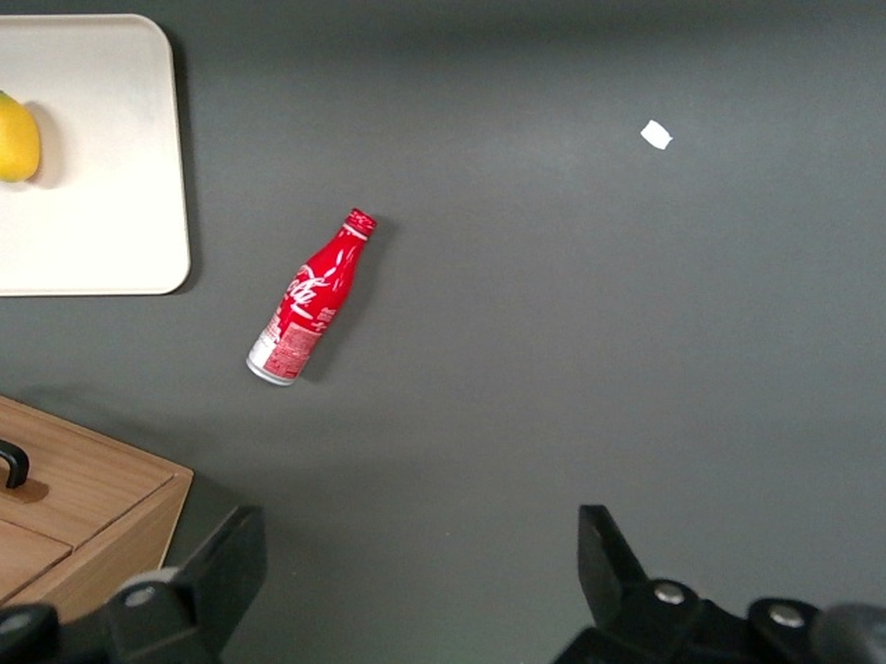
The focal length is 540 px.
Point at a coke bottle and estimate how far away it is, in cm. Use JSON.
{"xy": [319, 291], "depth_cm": 50.2}
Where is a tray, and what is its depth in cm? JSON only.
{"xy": [97, 224], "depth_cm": 54.5}
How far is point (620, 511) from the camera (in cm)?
58.5
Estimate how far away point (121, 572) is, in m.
0.476
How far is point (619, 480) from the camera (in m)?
0.580
